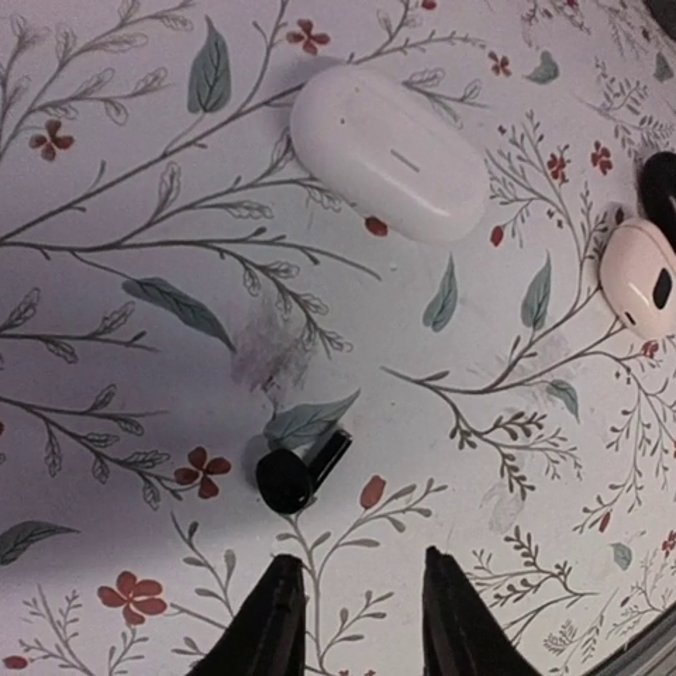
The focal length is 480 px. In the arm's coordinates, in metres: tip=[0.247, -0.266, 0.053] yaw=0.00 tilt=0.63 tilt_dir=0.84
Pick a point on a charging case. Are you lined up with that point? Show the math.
Charging case: at (369, 140)
Spot straight below the gripper: (304, 515)
Offset right in the image ≈ 0.014 m
Offset up in the image ≈ 0.104 m
Image right, in the arm's axes = (cos(yaw), sin(yaw)) = (cos(0.00), sin(0.00)) = (1.000, 0.000)
Image up, in the arm's axes = (-sin(yaw), cos(yaw)) = (0.000, 1.000)
Move = offset right * image right + offset up * image up = 0.014 * (1.000, 0.000) + 0.104 * (0.000, 1.000) = (0.014, 0.104) m
Target = tip + move = (0.247, -0.266) + (0.014, 0.104) = (0.261, -0.162) m
Length of the move = sqrt(0.014^2 + 0.104^2) = 0.105 m
Lined up (within 0.02 m)? 0.105 >= 0.02, so no
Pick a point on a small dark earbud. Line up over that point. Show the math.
Small dark earbud: at (290, 482)
Spot straight below the gripper: (304, 515)
Offset right in the image ≈ -0.003 m
Offset up in the image ≈ 0.011 m
Image right, in the arm's axes = (cos(yaw), sin(yaw)) = (cos(0.00), sin(0.00)) = (1.000, 0.000)
Image up, in the arm's axes = (-sin(yaw), cos(yaw)) = (0.000, 1.000)
Move = offset right * image right + offset up * image up = -0.003 * (1.000, 0.000) + 0.011 * (0.000, 1.000) = (-0.003, 0.011) m
Target = tip + move = (0.247, -0.266) + (-0.003, 0.011) = (0.244, -0.255) m
Length of the move = sqrt((-0.003)^2 + 0.011^2) = 0.011 m
Lined up already (within 0.02 m)? 0.011 < 0.02, so yes
